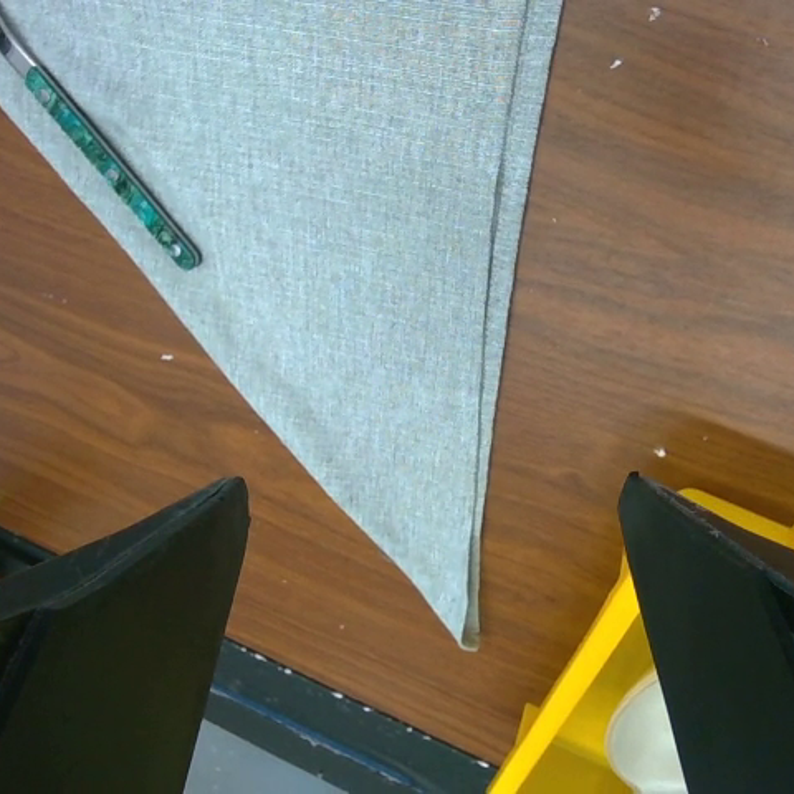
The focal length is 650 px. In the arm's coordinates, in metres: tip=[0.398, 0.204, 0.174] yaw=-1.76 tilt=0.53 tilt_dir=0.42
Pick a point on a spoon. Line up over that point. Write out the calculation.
Spoon: pixel (103, 166)
Spot straight below the gripper: (551, 296)
Error right in the image ≈ -0.224 m
Error up in the image ≈ 0.051 m
Image right, in the arm's axes = (cos(yaw), sin(yaw)) = (cos(-1.76), sin(-1.76)) = (-0.188, -0.982)
Image up, in the arm's axes = (-sin(yaw), cos(yaw)) = (0.982, -0.188)
Move = error right × image right + error up × image up = -0.224 × (-0.188, -0.982) + 0.051 × (0.982, -0.188) = (0.092, 0.210) m
Target = tip + move = (0.398, 0.204) + (0.092, 0.210) = (0.490, 0.414) m
Distance to move = √(0.092² + 0.210²) = 0.229 m
Lined up before the move (within 0.02 m)? 0.229 ≥ 0.02, so no
